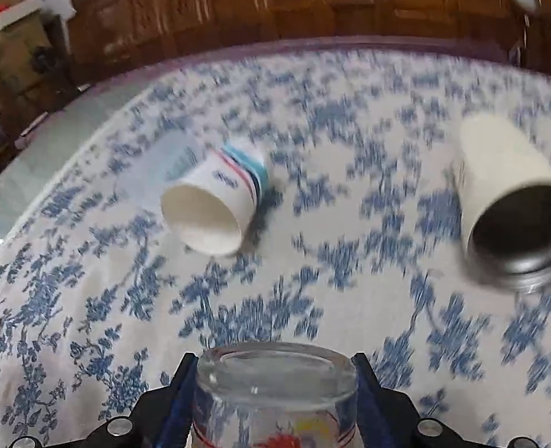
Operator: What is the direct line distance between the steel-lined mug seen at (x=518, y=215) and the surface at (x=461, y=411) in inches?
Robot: 5.4 inches
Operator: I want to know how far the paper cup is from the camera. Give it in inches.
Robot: 9.4 inches
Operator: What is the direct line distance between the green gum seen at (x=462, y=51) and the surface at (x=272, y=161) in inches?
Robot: Not in the image
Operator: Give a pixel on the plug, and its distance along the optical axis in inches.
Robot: No plug in this image
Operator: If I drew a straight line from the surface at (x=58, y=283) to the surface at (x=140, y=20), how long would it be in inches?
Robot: 60.6 inches
